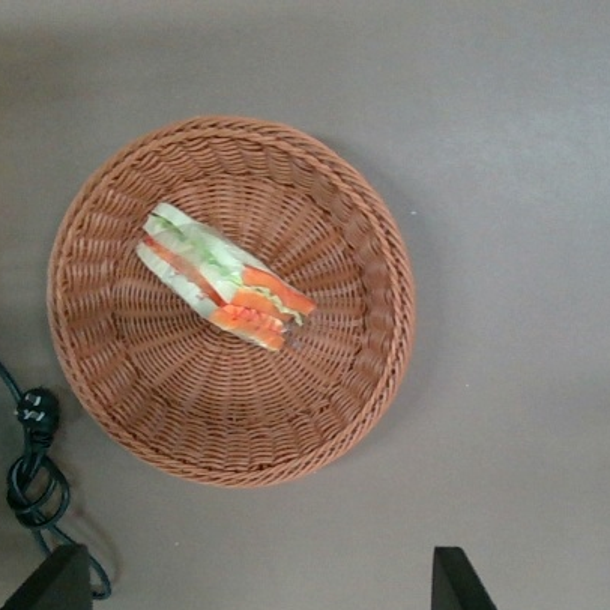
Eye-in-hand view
Edge to edge, how wide is the basket at (217, 409) in inches?

About 11.5 in

How far does the camera sit from the basket at (217, 409) in inches?

About 20.7 in

